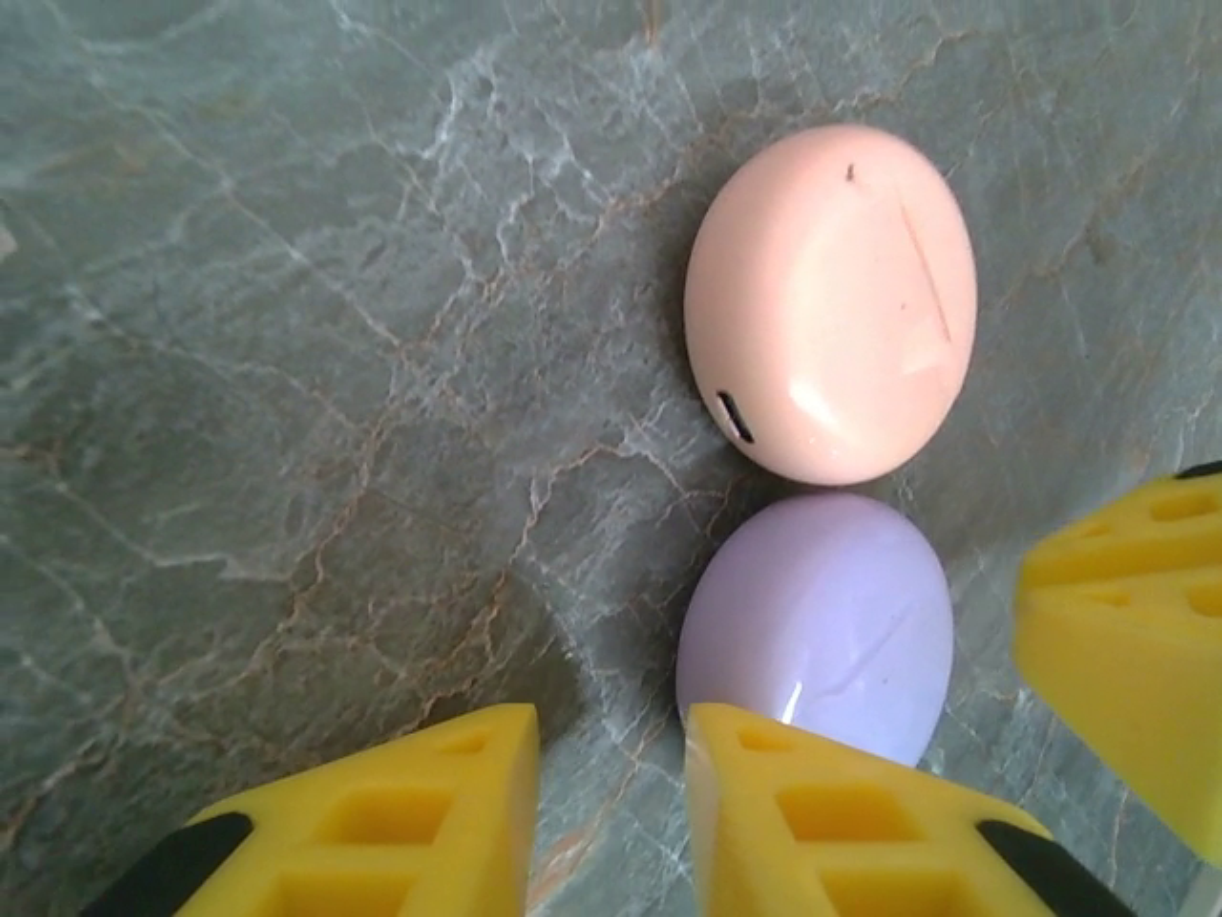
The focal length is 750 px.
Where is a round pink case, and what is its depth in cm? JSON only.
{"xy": [829, 300], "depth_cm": 9.4}
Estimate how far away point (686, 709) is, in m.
0.102
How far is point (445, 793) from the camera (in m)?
0.069
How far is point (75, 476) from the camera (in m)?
0.066
